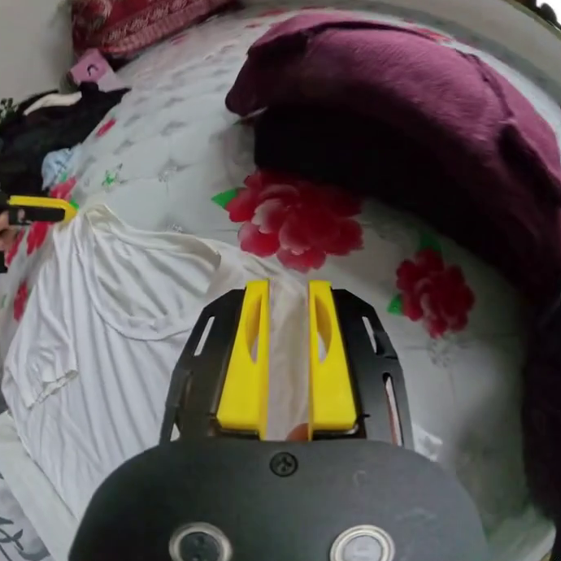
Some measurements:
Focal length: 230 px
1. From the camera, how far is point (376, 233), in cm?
24 centimetres.
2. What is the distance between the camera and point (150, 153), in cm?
37 centimetres.
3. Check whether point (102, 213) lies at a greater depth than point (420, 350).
Yes.
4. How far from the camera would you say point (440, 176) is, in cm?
16 centimetres.
